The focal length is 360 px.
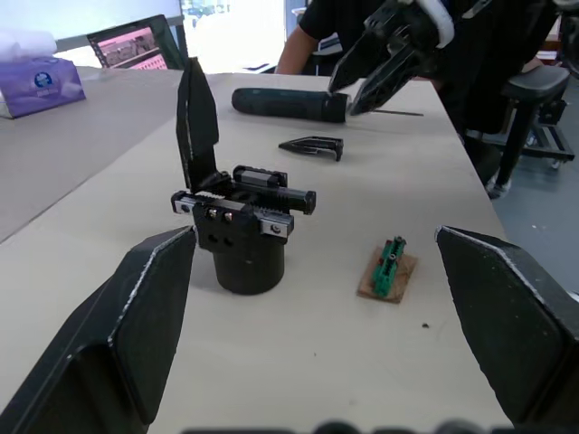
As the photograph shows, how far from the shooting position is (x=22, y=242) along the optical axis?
277mm

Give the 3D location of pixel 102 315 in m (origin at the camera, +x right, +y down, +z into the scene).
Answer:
(-0.032, 0.017, 0.061)

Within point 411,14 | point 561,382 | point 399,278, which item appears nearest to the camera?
point 561,382

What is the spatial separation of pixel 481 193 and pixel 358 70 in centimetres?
18.0

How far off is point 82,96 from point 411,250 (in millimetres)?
575

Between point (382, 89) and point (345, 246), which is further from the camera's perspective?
point (382, 89)

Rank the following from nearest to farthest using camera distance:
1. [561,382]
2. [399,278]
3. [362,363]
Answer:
[561,382] < [362,363] < [399,278]

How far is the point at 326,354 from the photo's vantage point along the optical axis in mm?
192

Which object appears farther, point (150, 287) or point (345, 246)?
point (345, 246)

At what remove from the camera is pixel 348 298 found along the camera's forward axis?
226 mm

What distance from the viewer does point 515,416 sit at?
0.069m

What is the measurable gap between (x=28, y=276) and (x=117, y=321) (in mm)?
242

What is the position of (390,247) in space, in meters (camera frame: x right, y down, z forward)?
(0.070, 0.022, 0.249)

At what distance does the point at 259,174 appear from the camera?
225 mm

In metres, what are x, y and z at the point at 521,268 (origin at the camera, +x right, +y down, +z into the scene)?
(0.046, 0.010, 0.070)

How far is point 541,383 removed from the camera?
0.205 feet

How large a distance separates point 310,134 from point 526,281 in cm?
40.7

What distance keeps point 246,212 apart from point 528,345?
150mm

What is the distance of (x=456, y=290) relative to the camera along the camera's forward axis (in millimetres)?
93

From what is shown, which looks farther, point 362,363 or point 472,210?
point 472,210

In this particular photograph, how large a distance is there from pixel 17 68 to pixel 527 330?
2.174ft

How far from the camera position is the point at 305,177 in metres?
0.358

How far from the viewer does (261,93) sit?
0.507 metres
